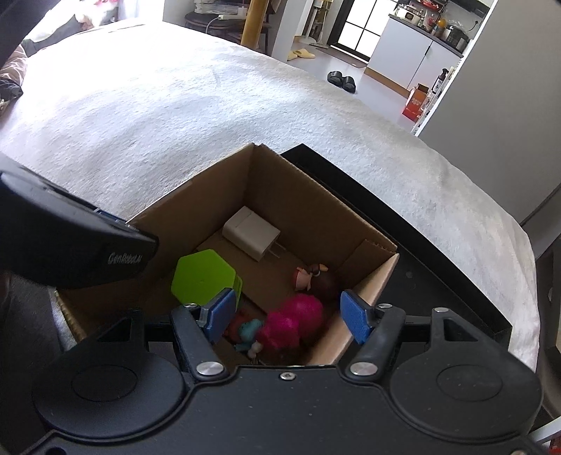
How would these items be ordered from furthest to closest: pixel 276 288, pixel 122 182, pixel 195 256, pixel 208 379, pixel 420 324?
1. pixel 122 182
2. pixel 276 288
3. pixel 195 256
4. pixel 420 324
5. pixel 208 379

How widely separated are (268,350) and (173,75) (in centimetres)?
54.6

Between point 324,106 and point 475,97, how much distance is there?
1.064m

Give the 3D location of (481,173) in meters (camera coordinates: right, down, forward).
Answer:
(1.097, -0.321, 1.160)

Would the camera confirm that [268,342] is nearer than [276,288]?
Yes

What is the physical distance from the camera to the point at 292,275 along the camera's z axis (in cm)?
23.5

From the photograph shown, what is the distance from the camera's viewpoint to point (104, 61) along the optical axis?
1.462 feet

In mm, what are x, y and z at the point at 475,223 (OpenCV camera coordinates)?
(363, -14, 411)

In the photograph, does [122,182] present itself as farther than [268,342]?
Yes

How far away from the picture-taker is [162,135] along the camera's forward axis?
316mm

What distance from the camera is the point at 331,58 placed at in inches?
85.95

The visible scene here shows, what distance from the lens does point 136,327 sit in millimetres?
69

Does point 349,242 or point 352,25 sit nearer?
point 349,242

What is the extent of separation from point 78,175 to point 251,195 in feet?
0.762

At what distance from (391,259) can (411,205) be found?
0.249 meters

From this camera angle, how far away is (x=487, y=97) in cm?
90.1

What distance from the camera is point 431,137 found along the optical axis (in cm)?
123.6

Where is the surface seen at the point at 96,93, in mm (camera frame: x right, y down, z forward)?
(-369, -266, 354)

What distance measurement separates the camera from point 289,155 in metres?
0.312

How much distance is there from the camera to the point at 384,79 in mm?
2076

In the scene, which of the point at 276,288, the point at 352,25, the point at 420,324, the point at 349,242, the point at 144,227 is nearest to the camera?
the point at 420,324

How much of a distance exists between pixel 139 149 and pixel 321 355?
317mm

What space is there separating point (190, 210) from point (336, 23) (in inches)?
124.89
